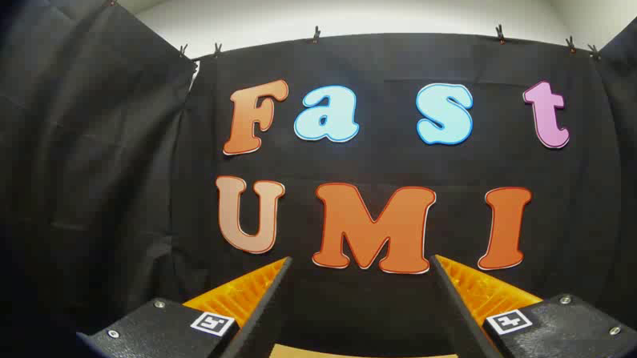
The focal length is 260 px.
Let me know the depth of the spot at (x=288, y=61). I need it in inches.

The camera is 37.5 inches from the spot at (x=288, y=61).

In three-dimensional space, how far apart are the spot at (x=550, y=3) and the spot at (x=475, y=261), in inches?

98.2 inches or so.

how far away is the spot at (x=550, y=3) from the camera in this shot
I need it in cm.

103.2 centimetres, roughly.

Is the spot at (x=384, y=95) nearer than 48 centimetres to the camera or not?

No.

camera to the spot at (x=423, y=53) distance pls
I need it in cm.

I'd say 78.5 centimetres.

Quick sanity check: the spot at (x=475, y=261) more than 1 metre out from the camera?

No.

